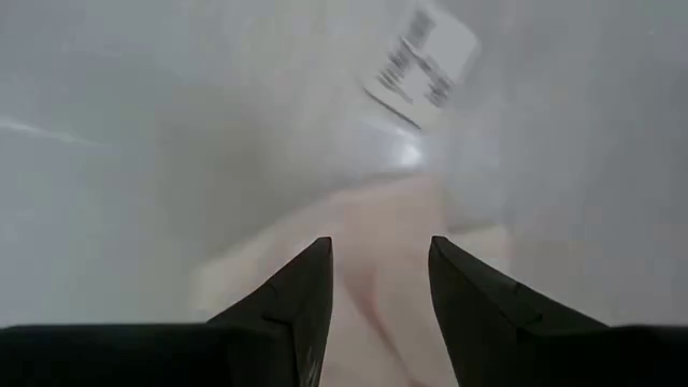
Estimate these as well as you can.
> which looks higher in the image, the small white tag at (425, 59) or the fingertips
the small white tag at (425, 59)
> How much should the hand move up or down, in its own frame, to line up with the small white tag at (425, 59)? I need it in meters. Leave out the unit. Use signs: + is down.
-0.058
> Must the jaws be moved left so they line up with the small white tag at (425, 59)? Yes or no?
no
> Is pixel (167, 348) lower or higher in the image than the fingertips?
lower
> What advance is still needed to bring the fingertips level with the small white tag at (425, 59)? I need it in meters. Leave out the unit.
0.072
